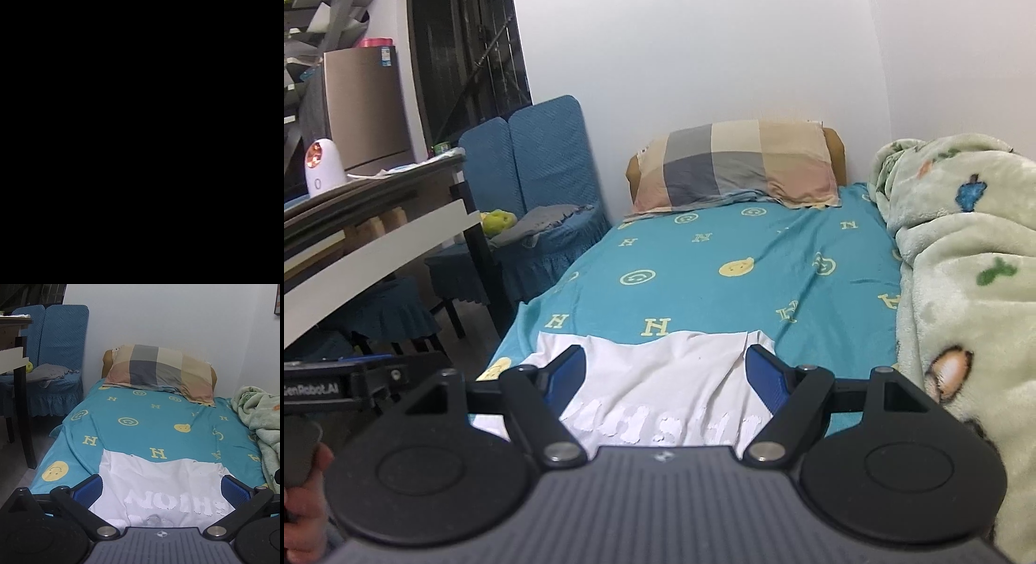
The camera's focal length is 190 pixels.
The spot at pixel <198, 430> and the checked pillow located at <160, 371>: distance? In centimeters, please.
57.9 cm
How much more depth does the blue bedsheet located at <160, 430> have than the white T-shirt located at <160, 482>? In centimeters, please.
27.5 cm
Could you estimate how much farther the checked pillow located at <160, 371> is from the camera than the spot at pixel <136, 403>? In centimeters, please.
27.9 cm
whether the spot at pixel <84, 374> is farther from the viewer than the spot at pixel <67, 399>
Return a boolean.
true
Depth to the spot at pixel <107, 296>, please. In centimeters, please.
119.0 cm
